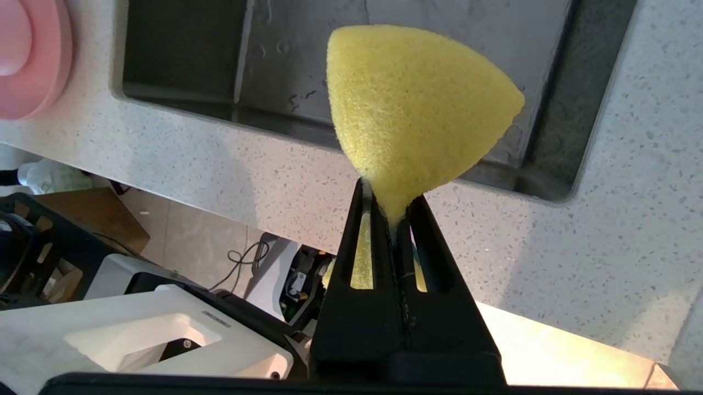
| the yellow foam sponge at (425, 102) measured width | 5.0 centimetres |
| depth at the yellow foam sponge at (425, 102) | 10.3 centimetres |
